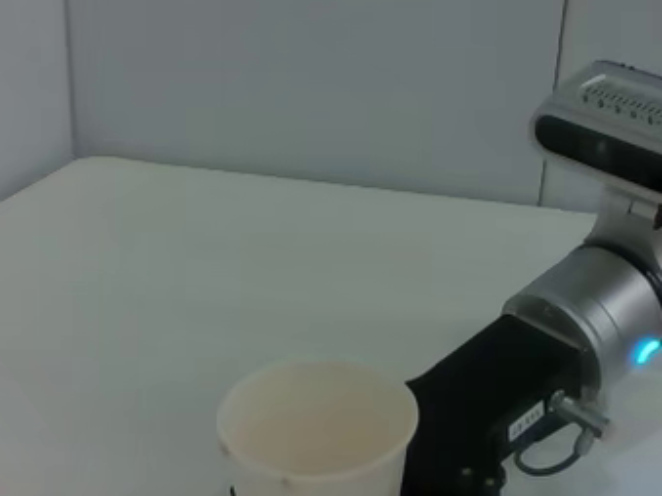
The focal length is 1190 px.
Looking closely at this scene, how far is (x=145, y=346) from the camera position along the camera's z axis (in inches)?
25.76

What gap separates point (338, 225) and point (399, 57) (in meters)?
0.136

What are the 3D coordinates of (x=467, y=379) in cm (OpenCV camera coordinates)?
(5.4, 5.2, 46.7)

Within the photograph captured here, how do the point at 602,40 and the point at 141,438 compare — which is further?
the point at 602,40

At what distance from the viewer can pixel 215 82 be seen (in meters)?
0.935

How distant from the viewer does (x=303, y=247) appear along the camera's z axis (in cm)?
81.2

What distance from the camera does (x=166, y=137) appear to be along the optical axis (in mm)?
964

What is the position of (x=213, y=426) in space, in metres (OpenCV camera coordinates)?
(-0.057, 0.087, 0.573)

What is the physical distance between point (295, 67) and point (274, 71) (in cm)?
1.8

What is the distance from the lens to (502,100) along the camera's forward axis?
0.889 metres

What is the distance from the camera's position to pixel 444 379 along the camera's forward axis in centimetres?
46.9

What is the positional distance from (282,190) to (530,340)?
465mm

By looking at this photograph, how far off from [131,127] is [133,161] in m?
0.028

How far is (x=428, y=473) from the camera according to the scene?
432 mm

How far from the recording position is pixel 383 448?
43.4 cm

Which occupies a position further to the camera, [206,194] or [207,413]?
[206,194]

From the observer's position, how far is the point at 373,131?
92.1 cm

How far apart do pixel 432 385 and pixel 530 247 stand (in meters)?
0.385

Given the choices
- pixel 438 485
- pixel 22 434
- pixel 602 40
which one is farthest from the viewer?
pixel 602 40

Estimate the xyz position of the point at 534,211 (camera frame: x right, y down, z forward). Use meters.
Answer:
(0.153, -0.027, 0.907)

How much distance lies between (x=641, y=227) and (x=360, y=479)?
19.1cm

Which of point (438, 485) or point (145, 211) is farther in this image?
point (145, 211)

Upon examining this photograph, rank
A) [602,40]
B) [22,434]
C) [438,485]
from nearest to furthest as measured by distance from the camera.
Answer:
[438,485] < [22,434] < [602,40]
